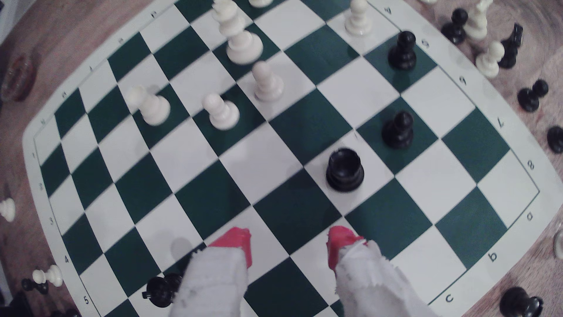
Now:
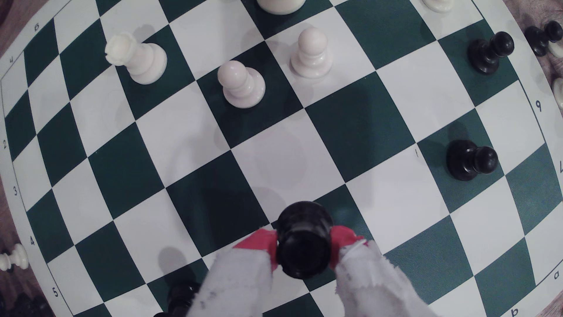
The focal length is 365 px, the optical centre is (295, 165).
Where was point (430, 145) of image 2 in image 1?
[367, 129]
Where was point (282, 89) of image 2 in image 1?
[251, 112]
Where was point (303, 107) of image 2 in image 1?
[267, 121]
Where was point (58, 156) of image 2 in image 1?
[89, 186]
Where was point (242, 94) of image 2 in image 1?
[221, 116]
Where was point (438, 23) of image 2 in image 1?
[361, 43]
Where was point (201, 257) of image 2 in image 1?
[203, 242]
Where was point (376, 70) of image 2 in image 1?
[316, 87]
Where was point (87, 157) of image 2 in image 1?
[114, 182]
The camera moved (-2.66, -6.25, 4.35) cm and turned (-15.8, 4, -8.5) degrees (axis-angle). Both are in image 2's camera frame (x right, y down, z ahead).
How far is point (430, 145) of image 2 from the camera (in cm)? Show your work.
In image 1: (367, 129)
Lens distortion: too large to triangulate
Estimated depth ≈ 15.2 cm
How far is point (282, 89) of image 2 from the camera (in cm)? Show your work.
In image 1: (251, 112)
Lens distortion: small
With the camera's turn undone = (251, 112) rotated by (15.8, -4, 8.5) degrees = (237, -8)
Shift in y = -8 - 89 = -97 px
Pixels from centre = -8 - 165 = -173 px
Depth = (focal length * move down - pixels from centre * move ahead) / shift = (365 * (-6.25) - (-173) * 4.35) / (-97) = (-2281.25 - (-752.55)) / (-97) = -1528.7 / (-97) = 15.8 cm
